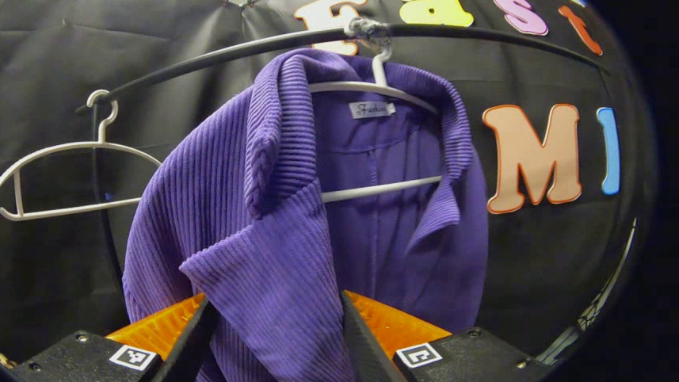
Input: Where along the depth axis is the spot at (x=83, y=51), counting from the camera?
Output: 26 cm.
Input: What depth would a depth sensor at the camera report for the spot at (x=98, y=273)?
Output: 35 cm.
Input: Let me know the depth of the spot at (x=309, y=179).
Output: 12 cm.
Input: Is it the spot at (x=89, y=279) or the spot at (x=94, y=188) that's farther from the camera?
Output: The spot at (x=89, y=279).
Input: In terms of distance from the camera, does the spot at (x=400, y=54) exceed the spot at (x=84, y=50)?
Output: Yes.
